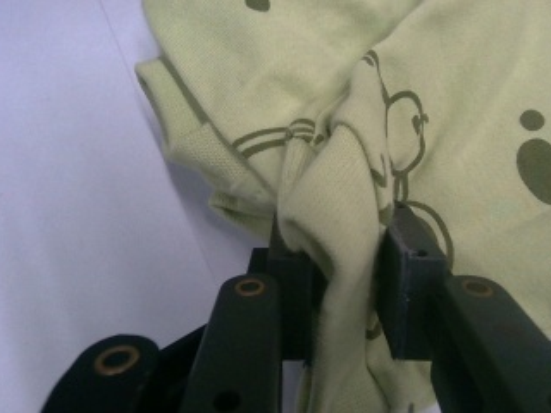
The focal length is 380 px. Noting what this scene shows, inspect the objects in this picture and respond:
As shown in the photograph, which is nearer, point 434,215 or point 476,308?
point 476,308

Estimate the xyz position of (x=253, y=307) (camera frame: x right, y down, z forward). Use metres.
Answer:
(-0.004, 0.017, 0.065)

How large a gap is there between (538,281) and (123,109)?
14.3 centimetres

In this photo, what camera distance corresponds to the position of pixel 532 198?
3.79 inches

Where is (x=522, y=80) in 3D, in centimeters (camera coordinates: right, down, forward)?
(7.8, -4.0, 11.1)

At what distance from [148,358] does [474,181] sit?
0.090 m

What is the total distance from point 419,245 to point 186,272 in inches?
2.95

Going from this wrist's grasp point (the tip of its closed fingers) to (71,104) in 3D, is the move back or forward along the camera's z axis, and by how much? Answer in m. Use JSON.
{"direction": "forward", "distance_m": 0.031}

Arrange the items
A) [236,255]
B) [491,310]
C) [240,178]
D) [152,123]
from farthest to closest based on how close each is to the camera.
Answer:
[152,123], [236,255], [240,178], [491,310]

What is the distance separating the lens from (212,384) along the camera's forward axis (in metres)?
0.049

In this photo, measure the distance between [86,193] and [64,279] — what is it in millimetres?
29

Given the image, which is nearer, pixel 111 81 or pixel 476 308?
pixel 476 308

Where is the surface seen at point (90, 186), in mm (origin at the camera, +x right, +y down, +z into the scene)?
(-63, -7, 133)

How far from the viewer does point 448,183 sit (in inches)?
3.94

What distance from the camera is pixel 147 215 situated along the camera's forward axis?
0.128 metres

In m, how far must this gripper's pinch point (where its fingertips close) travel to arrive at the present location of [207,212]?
0.042

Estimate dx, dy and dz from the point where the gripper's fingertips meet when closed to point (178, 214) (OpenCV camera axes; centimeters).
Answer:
(-4.9, -0.4, 1.5)

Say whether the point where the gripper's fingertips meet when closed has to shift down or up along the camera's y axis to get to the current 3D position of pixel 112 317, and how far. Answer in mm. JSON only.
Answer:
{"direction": "down", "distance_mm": 28}

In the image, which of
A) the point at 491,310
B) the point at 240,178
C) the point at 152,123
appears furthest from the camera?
the point at 152,123

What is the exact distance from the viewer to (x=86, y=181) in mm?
133

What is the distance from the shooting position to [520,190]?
98mm

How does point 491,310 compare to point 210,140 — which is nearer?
point 491,310

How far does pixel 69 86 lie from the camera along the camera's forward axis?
0.145m

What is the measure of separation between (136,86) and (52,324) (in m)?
0.085

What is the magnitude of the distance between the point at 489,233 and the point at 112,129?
0.417 feet

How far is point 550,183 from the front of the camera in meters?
0.098

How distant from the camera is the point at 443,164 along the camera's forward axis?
10.3 cm
